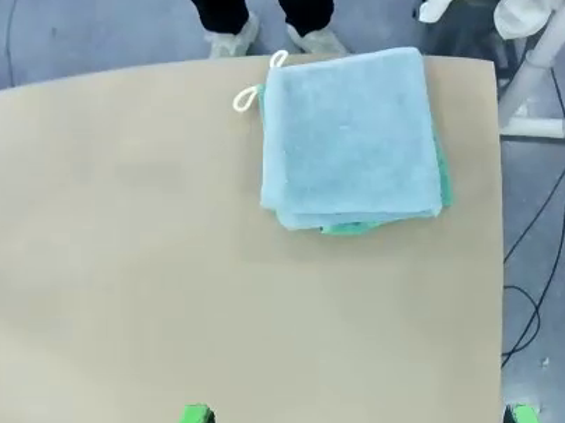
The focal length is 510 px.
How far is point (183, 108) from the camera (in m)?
0.563
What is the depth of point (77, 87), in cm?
57.4
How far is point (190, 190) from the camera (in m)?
0.556
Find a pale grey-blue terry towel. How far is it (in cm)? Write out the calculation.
Pixel: (348, 140)
Endpoints: (265, 151), (431, 130)
Size in the image = sqrt((431 - 265)^2 + (151 - 130)^2) = 167 px
Real size: about 17.7 cm
Distance = focal length * real size / size in the image = 510 * 17.7 / 167 = 54.1 cm
